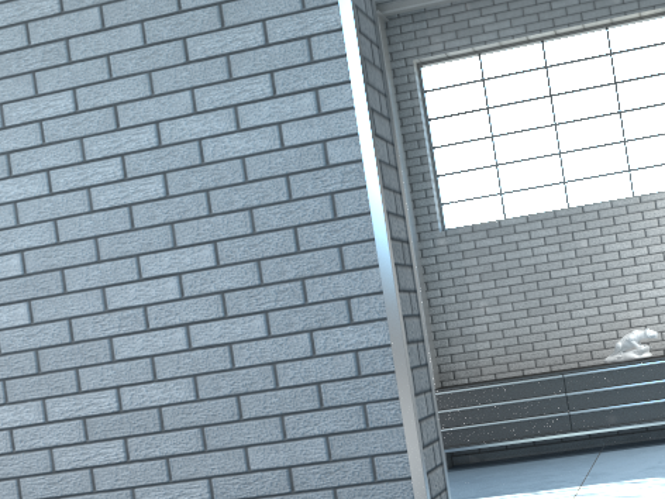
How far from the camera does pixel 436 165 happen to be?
430 inches

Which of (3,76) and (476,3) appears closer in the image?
(3,76)

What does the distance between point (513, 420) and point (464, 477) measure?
0.68 meters

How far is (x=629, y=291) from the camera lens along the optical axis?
33.7 ft

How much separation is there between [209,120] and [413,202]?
738cm

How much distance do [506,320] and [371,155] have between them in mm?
7356

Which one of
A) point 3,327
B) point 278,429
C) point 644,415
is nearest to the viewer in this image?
point 278,429

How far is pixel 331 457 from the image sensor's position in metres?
3.37

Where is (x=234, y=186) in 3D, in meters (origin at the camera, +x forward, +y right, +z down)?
(3.48, -0.27, -0.17)

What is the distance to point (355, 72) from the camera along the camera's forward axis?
3.39 metres

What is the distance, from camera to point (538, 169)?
35.2ft

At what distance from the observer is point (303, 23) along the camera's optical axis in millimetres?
3441

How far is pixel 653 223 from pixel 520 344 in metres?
1.49

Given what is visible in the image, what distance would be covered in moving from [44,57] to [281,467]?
136 centimetres

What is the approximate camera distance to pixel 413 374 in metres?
3.40

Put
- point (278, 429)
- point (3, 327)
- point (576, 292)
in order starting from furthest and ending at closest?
point (576, 292)
point (3, 327)
point (278, 429)

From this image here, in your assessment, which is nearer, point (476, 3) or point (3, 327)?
point (3, 327)

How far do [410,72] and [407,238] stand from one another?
7419 mm

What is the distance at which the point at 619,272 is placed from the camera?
10.3 metres

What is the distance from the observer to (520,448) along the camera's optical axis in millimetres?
10457

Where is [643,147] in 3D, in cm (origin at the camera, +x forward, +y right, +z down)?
(1049, 261, -86)

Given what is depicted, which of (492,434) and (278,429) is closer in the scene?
(278,429)

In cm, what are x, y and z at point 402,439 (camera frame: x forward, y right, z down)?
(332, 19, 51)
